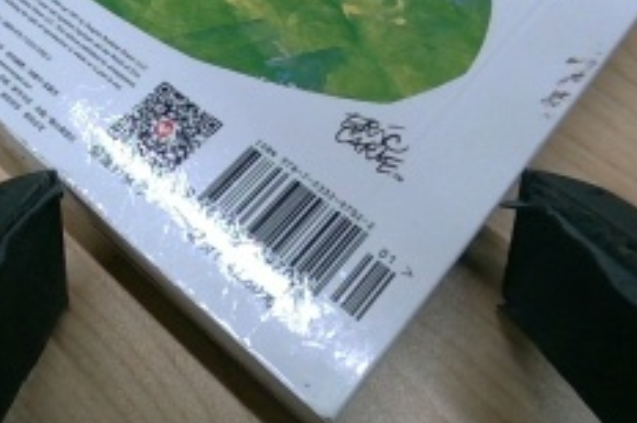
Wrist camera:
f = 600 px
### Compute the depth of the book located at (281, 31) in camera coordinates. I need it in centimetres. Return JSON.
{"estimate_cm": 10.3}

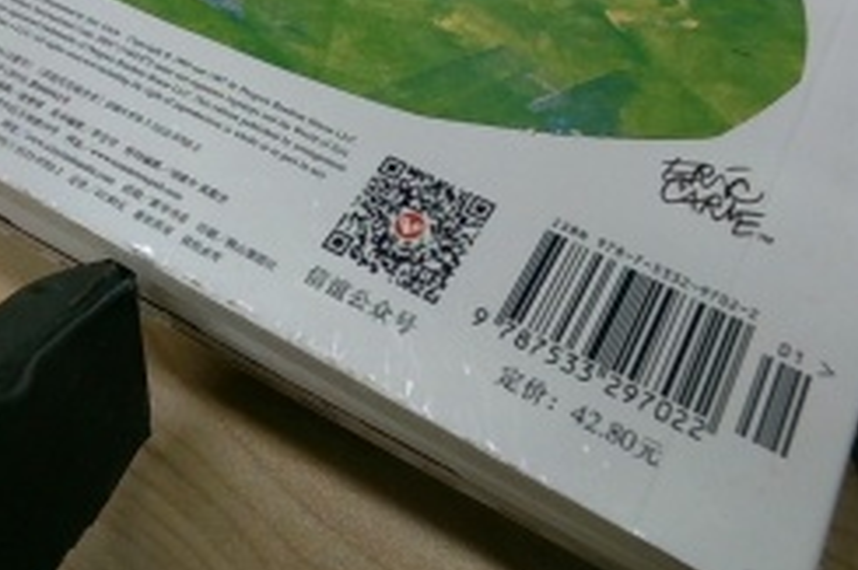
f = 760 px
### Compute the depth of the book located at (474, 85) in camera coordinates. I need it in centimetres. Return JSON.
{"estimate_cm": 8.7}

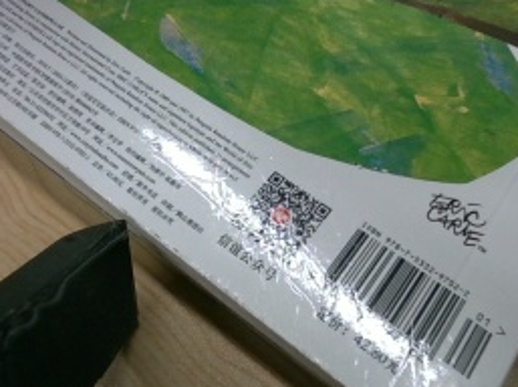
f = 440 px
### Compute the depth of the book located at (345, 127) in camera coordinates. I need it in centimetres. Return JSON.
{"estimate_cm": 10.0}

